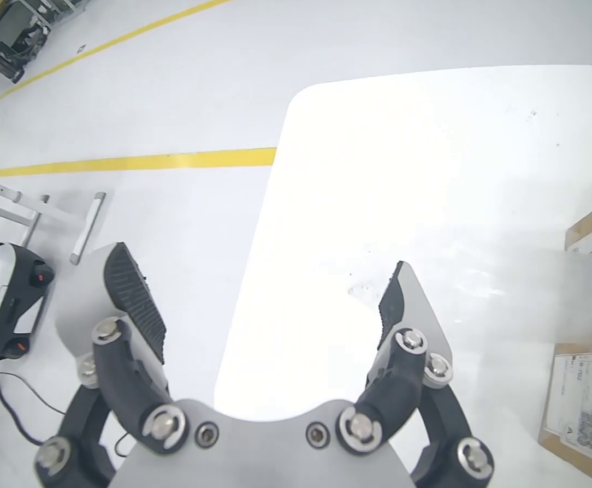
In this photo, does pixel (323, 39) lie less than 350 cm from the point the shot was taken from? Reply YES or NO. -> YES.
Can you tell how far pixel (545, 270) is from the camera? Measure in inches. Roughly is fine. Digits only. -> 12
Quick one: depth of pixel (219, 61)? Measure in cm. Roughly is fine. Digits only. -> 161
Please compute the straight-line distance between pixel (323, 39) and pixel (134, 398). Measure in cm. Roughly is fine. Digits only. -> 179
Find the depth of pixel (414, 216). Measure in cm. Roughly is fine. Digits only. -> 36
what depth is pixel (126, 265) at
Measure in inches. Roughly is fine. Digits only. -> 4
